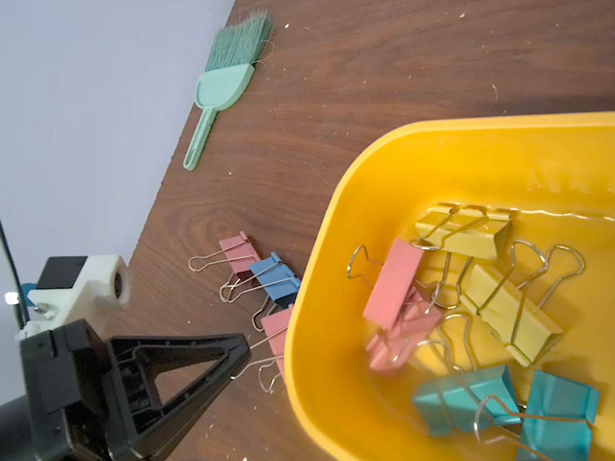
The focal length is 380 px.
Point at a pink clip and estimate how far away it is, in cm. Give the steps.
Location: (404, 257)
Opposite edges: (377, 323), (409, 244)
Apparent size = √((409 − 377)² + (323 − 244)²) = 85 px
Actual size ≈ 5.1 cm
Distance from the camera = focal length × actual size / apparent size = 380 × 5.1 / 85 = 22.8 cm
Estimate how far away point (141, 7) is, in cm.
50.1
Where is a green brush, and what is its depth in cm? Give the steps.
Location: (240, 40)
Opposite edges: (184, 167), (252, 13)
Apparent size = √((252 − 184)² + (167 − 13)²) = 168 px
Actual size ≈ 22.4 cm
Distance from the camera = focal length × actual size / apparent size = 380 × 22.4 / 168 = 50.7 cm
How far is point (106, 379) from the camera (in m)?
0.204
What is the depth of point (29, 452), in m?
0.176
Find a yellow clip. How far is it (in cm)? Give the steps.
Location: (468, 231)
Opposite edges: (415, 224), (506, 236)
Apparent size = √((506 − 415)² + (236 − 224)²) = 92 px
Actual size ≈ 5.4 cm
Distance from the camera = focal length × actual size / apparent size = 380 × 5.4 / 92 = 22.3 cm
